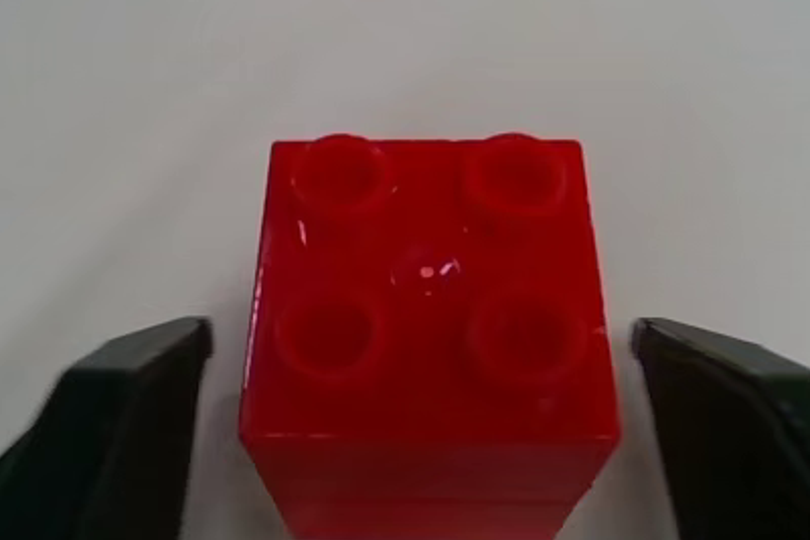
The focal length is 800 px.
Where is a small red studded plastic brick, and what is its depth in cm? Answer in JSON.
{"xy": [434, 336], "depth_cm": 7.6}
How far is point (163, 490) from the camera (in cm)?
8.3
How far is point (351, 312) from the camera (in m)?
0.077
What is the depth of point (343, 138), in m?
0.086
